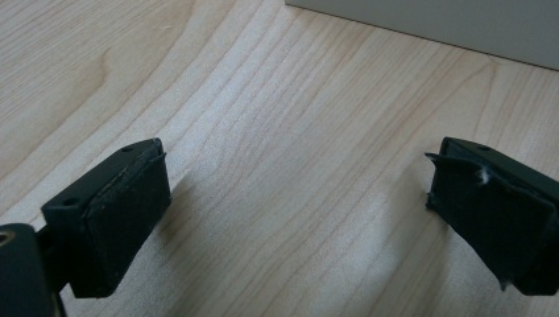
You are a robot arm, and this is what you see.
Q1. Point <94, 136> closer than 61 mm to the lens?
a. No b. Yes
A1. a

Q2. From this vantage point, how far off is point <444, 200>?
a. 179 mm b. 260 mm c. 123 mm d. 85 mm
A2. d

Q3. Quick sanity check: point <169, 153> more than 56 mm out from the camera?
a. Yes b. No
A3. a

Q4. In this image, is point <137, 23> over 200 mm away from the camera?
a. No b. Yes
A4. a

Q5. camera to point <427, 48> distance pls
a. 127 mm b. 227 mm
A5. a

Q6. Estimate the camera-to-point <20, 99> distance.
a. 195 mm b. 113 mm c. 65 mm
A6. b

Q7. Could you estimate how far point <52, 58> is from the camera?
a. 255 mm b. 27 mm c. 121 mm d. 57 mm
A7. c

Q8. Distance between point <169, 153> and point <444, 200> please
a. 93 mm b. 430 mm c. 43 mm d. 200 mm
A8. a

